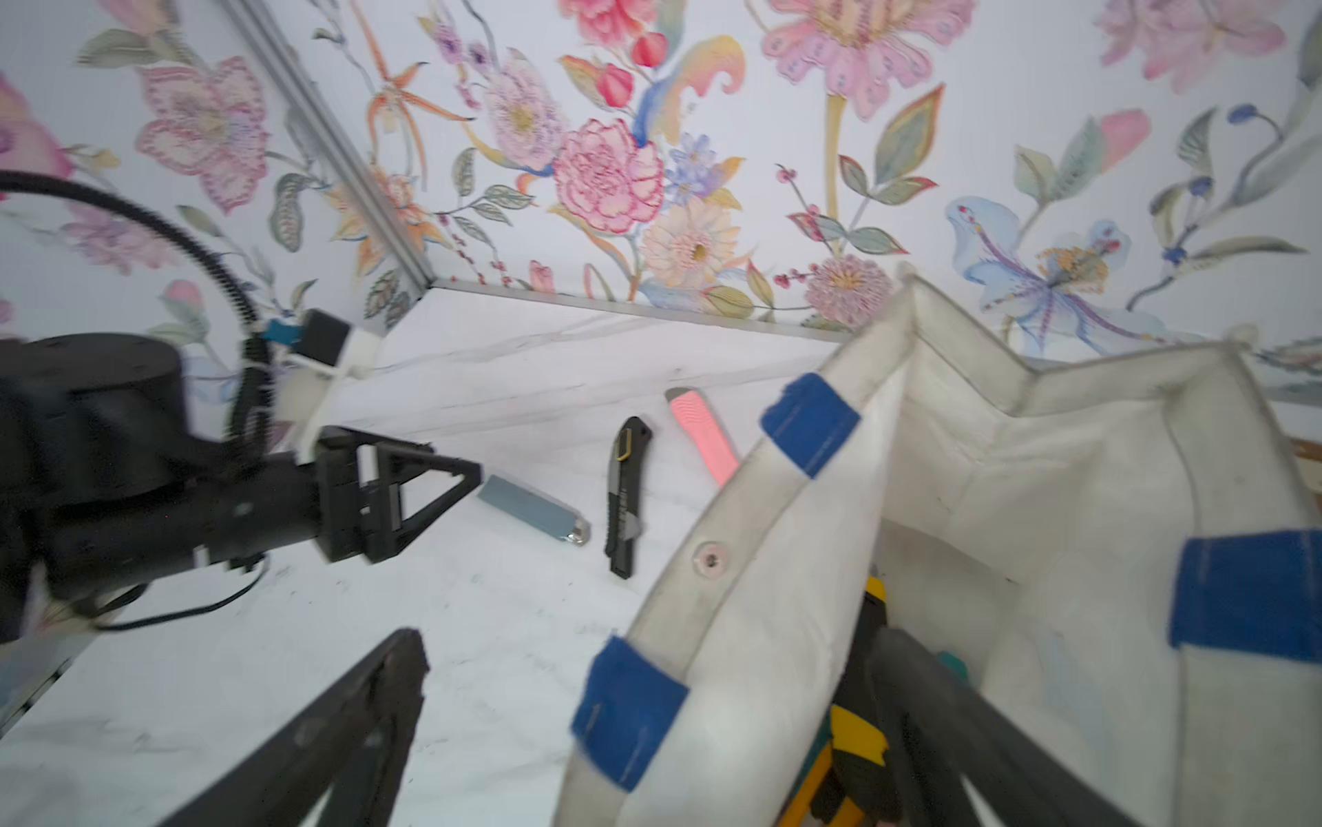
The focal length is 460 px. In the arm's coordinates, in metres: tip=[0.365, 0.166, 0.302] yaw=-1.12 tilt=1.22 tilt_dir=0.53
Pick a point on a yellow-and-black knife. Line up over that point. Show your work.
Yellow-and-black knife: pixel (858, 738)
Spot straight below the gripper: (717, 752)
Gap right in the picture ≈ 0.069 m
Gap up in the picture ≈ 0.019 m
Picture right, in the arm's axes = (cos(yaw), sin(yaw)) = (cos(-1.12), sin(-1.12)) = (0.436, -0.900)
Picture up, in the arm's axes = (-sin(yaw), cos(yaw)) = (0.900, 0.436)
Move = gap right * picture right + gap up * picture up = 0.069 * (0.436, -0.900) + 0.019 * (0.900, 0.436) = (0.047, -0.054) m
Goal = tip + move = (0.365, 0.166) + (0.047, -0.054) = (0.412, 0.112) m
Length of the move = sqrt(0.047^2 + (-0.054)^2) = 0.072 m
Lined up already (within 0.02 m)? 0.072 >= 0.02, so no
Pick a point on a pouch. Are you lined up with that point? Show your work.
Pouch: pixel (1037, 457)
Spot straight below the gripper: (717, 752)
Gap right in the picture ≈ 0.167 m
Gap up in the picture ≈ 0.106 m
Picture right, in the arm's axes = (cos(yaw), sin(yaw)) = (cos(-1.12), sin(-1.12)) = (0.436, -0.900)
Picture up, in the arm's axes = (-sin(yaw), cos(yaw)) = (0.900, 0.436)
Move = gap right * picture right + gap up * picture up = 0.167 * (0.436, -0.900) + 0.106 * (0.900, 0.436) = (0.168, -0.104) m
Goal = tip + move = (0.365, 0.166) + (0.168, -0.104) = (0.533, 0.062) m
Length of the move = sqrt(0.168^2 + (-0.104)^2) = 0.198 m
Lined up (within 0.02 m)? 0.198 >= 0.02, so no
